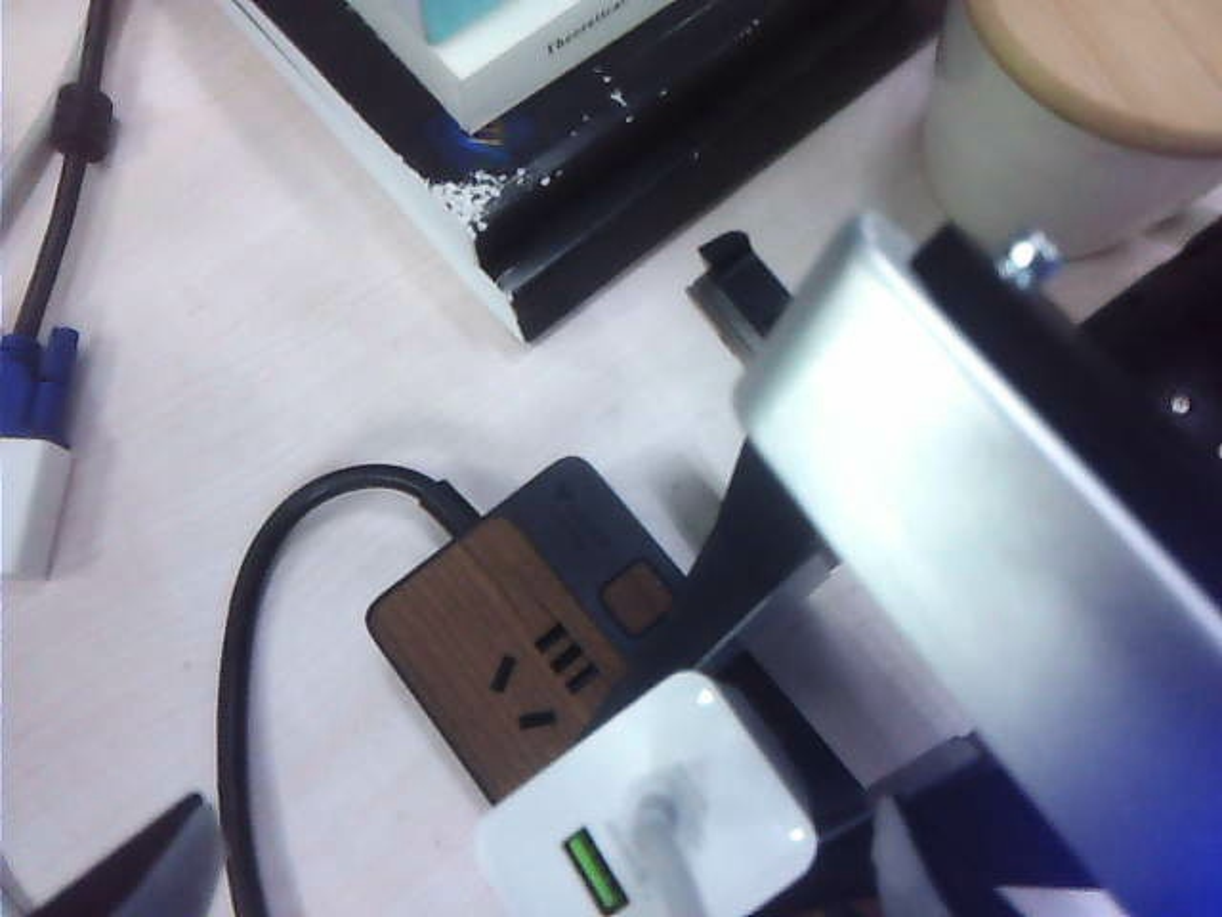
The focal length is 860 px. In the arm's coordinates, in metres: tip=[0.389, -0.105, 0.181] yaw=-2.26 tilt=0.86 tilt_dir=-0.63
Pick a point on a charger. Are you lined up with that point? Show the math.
Charger: at (652, 812)
Where the gripper would land if lowered straight down: (587, 800)
Offset right in the image ~ 0.010 m
Offset up in the image ~ -0.002 m
Image right, in the arm's axes = (cos(yaw), sin(yaw)) = (cos(-2.26), sin(-2.26)) = (-0.636, -0.772)
Image up, in the arm's axes = (-sin(yaw), cos(yaw)) = (0.772, -0.636)
Move = offset right * image right + offset up * image up = 0.010 * (-0.636, -0.772) + (-0.002) * (0.772, -0.636) = (-0.008, -0.006) m
Target = tip + move = (0.389, -0.105) + (-0.008, -0.006) = (0.381, -0.111) m
Length of the move = sqrt((-0.008)**2 + (-0.006)**2) = 0.010 m
Lined up (within 0.02 m)? 0.010 < 0.02, so yes
